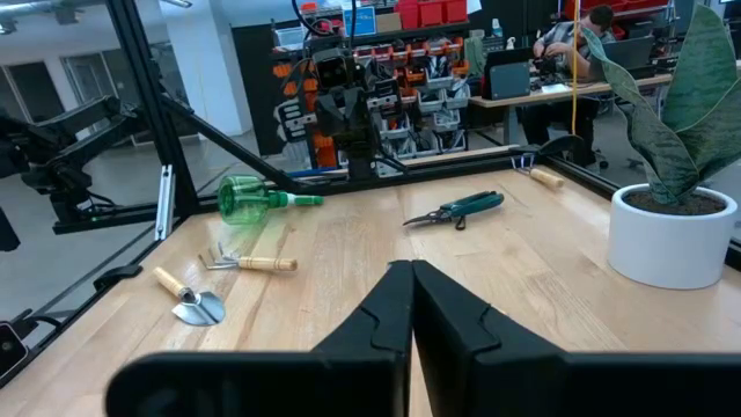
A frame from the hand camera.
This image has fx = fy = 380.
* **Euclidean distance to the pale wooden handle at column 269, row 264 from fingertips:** 41.5cm
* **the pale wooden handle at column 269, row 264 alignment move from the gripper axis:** left 14.7cm, down 18.3cm
